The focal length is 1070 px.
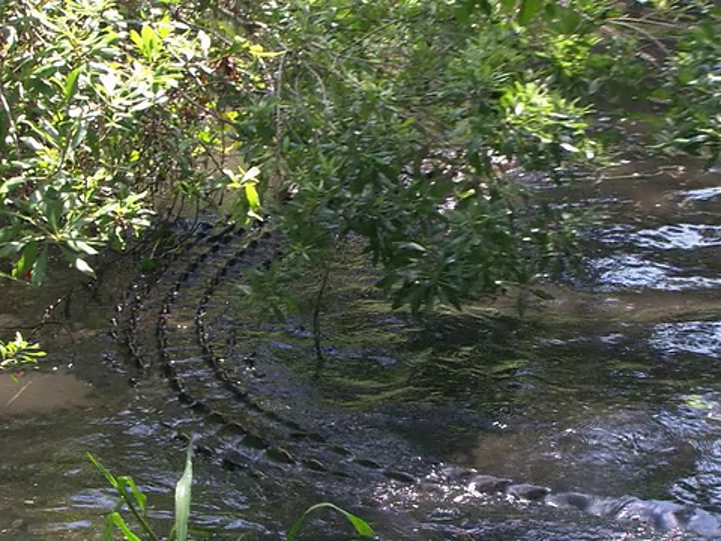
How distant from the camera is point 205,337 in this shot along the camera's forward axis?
247 inches

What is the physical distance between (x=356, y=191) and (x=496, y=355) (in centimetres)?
169

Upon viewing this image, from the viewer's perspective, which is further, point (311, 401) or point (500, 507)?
point (311, 401)

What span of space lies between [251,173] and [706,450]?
96.9 inches

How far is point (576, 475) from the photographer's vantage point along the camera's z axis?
4.78 metres

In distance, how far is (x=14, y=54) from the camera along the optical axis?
13.4 ft

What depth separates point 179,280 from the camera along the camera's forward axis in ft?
22.9

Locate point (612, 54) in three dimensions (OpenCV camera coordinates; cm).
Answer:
(113, -97, 484)

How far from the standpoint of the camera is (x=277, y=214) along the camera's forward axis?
4843mm

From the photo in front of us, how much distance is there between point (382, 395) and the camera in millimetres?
5548

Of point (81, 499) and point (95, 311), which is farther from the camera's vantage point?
point (95, 311)

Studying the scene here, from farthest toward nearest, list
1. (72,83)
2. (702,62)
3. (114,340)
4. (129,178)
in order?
(114,340) > (129,178) > (702,62) > (72,83)

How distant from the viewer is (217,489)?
478cm

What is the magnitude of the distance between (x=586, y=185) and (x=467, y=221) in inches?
148

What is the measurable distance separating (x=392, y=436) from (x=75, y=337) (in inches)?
84.1

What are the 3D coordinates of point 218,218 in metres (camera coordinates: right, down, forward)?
(-1.03, -0.37, 7.73)

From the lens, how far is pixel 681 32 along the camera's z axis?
471 cm

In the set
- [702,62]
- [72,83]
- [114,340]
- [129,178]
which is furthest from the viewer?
[114,340]

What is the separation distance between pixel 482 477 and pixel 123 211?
1984 mm

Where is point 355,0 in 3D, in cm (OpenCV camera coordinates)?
(-2, -123, 488)

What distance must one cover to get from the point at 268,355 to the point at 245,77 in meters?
1.65

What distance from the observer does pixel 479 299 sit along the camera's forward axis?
6.26 m
